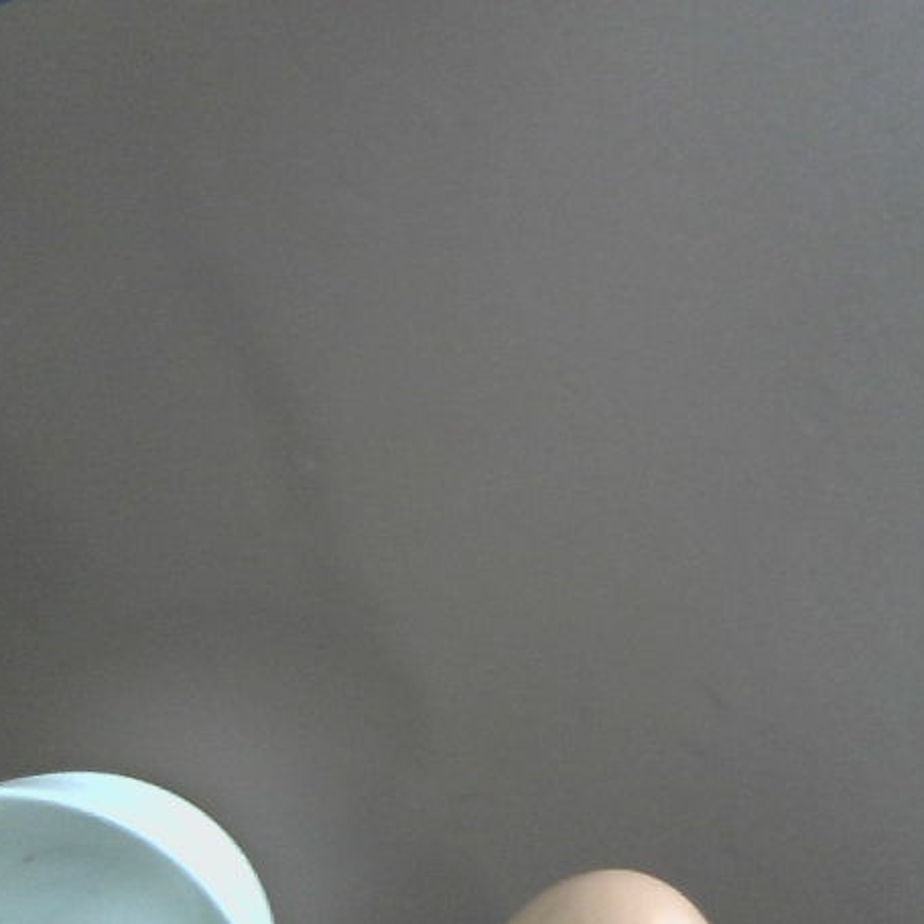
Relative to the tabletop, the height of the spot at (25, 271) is zero centimetres.
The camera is twenty-five centimetres above the tabletop.
